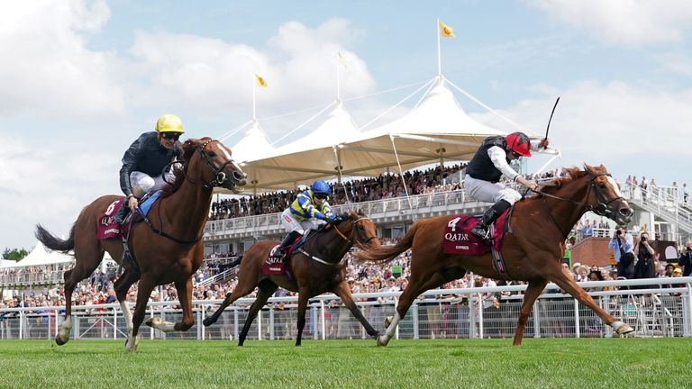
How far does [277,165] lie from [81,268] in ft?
113

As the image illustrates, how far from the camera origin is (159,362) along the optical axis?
7168mm

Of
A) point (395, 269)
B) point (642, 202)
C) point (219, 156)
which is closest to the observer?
point (219, 156)

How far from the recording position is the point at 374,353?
8.14m

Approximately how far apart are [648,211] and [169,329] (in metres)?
24.9

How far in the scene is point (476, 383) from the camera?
16.3 ft

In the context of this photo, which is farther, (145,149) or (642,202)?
(642,202)

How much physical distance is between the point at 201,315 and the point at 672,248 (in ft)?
32.2

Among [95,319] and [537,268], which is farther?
[95,319]

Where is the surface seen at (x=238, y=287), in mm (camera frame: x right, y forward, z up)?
(-1554, 13375, -1346)

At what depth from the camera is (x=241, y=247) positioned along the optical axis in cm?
4859

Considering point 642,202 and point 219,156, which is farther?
point 642,202

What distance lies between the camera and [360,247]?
37.3 feet

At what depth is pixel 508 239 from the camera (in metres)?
9.50

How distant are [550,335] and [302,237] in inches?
158

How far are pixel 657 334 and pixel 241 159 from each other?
3349cm

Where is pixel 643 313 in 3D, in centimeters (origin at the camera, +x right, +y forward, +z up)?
(410, 1274, -164)

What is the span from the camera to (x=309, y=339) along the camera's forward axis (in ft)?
52.1

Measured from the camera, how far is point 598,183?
363 inches

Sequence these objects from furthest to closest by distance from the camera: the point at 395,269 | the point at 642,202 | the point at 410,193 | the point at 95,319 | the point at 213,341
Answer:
the point at 410,193 → the point at 642,202 → the point at 395,269 → the point at 95,319 → the point at 213,341

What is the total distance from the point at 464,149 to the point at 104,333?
23180mm

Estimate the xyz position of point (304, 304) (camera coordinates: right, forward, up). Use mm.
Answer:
(-526, 11633, -1386)

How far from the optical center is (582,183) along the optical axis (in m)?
9.38
